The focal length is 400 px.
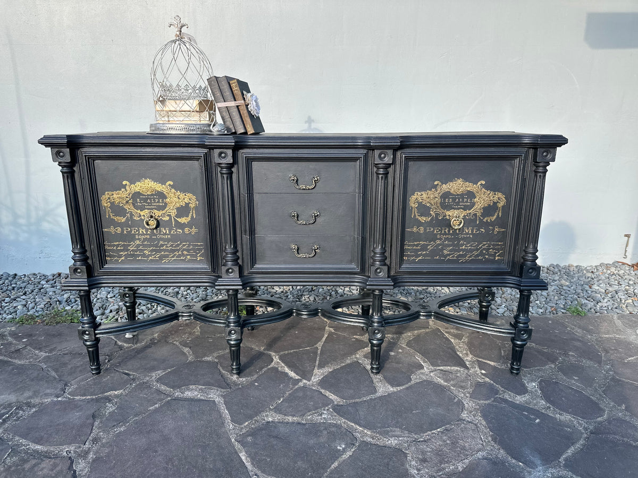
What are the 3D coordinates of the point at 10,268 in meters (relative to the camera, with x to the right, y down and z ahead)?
(-3.30, 0.32, 4.27)

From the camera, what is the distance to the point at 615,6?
3.89m

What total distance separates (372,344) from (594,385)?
1372 millimetres

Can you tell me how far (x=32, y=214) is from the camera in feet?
13.7

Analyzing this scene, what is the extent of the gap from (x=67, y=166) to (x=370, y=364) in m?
2.16

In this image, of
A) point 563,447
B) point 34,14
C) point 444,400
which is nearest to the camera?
point 563,447

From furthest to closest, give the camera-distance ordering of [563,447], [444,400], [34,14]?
1. [34,14]
2. [444,400]
3. [563,447]

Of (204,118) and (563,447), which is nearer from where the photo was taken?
(563,447)

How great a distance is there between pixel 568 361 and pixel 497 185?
140 centimetres

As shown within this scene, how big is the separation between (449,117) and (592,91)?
147cm

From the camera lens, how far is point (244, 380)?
8.16 ft

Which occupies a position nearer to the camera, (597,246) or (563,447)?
(563,447)

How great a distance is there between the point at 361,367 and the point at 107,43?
378 cm

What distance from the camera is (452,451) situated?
192 centimetres

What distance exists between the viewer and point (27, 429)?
2051mm

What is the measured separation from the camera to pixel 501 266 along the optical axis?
93.8 inches

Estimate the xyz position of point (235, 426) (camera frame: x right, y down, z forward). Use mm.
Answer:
(-436, 978, 2076)

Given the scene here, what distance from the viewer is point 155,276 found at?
2367 millimetres

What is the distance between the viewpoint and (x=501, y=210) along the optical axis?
2301 millimetres

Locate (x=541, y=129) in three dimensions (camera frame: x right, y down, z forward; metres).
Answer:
(2.29, -1.13, 4.11)

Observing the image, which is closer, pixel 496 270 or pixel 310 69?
pixel 496 270

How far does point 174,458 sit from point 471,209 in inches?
79.1

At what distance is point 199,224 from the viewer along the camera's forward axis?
7.55 ft
